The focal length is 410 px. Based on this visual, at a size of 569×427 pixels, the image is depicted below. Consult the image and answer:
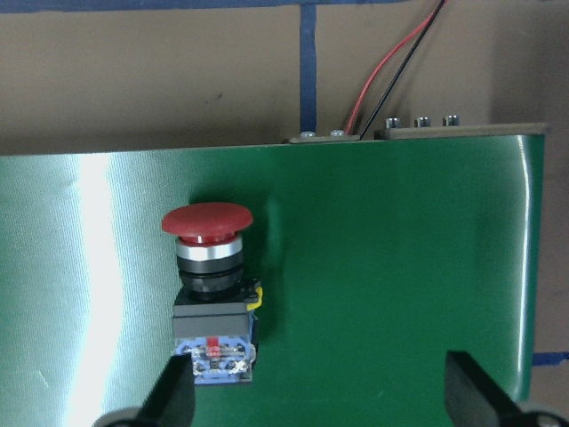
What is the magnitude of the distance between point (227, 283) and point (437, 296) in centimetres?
10.5

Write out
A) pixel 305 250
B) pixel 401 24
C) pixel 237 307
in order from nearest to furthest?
pixel 237 307
pixel 305 250
pixel 401 24

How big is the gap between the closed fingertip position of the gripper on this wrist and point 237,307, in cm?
4.3

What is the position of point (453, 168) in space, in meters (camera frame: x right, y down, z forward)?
(0.080, -0.021, 0.197)

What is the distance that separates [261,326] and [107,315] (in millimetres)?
78

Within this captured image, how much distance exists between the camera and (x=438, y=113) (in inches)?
10.31

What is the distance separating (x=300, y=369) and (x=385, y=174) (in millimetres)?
108

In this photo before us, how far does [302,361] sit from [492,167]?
0.134 meters

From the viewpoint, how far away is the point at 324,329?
21.0 centimetres

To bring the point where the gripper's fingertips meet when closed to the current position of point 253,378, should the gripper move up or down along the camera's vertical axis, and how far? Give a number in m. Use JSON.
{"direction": "down", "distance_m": 0.027}

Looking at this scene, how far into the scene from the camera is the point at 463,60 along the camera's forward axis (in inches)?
10.11

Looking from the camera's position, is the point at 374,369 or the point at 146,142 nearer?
the point at 374,369

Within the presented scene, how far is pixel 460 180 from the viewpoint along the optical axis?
19.8 cm

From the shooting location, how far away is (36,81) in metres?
0.259

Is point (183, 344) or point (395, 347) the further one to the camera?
point (395, 347)

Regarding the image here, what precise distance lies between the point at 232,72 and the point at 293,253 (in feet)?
0.414

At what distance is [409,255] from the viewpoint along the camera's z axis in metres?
0.204

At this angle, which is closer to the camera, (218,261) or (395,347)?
(218,261)

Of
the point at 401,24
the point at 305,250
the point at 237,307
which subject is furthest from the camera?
the point at 401,24

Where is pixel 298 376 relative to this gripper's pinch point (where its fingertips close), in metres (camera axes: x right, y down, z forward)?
(-0.006, 0.026, 0.053)

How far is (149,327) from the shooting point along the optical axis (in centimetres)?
21.0

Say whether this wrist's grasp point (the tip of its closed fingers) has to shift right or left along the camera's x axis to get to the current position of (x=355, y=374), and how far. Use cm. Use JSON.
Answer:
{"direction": "right", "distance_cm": 2.4}

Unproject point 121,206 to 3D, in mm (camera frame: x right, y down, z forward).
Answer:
(-80, -3, 200)

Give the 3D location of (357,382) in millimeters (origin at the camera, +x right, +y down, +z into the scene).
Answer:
(37, 87, 214)

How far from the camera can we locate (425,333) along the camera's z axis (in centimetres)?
21.0

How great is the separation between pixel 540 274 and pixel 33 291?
1.015ft

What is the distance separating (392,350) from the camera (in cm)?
21.1
